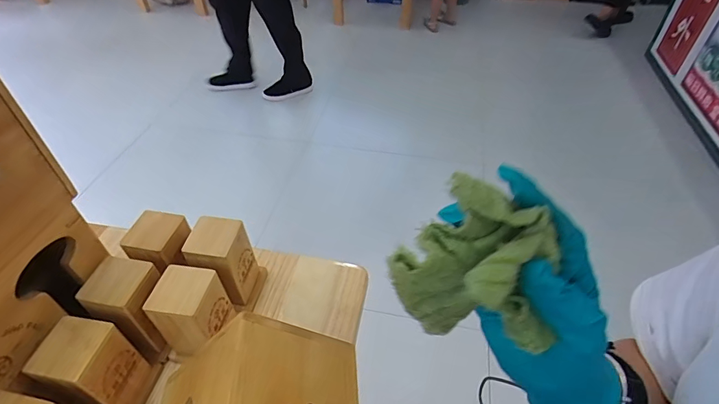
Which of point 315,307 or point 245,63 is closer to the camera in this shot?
point 315,307

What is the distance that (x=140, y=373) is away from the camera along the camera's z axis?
0.33 m

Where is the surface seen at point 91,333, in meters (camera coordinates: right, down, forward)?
(-0.195, 0.095, 0.290)

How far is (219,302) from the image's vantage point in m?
0.34

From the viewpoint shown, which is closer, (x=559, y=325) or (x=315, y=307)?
(x=559, y=325)

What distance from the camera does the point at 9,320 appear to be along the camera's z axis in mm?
272

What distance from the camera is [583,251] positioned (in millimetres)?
230

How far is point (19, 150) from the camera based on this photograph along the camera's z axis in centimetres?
25.5

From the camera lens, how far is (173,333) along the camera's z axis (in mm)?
327

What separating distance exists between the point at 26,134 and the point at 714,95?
2285 millimetres

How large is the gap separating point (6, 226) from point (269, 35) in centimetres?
187.0

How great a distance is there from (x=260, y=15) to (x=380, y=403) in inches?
66.70

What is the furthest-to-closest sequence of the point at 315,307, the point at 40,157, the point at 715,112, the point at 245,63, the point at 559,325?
1. the point at 245,63
2. the point at 715,112
3. the point at 315,307
4. the point at 40,157
5. the point at 559,325

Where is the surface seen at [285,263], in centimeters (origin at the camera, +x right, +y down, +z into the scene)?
(-8.0, 6.7, 43.2)

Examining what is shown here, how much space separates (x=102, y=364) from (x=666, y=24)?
2516mm

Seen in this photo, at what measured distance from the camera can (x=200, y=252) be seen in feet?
1.12

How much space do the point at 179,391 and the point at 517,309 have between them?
0.721ft

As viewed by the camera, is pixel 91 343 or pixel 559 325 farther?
pixel 91 343

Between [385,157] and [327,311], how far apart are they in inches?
57.63

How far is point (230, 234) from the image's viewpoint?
352 millimetres

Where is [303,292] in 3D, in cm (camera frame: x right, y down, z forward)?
(-5.7, 9.2, 40.8)

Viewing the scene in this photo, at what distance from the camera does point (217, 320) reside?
339mm

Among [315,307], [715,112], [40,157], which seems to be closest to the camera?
[40,157]
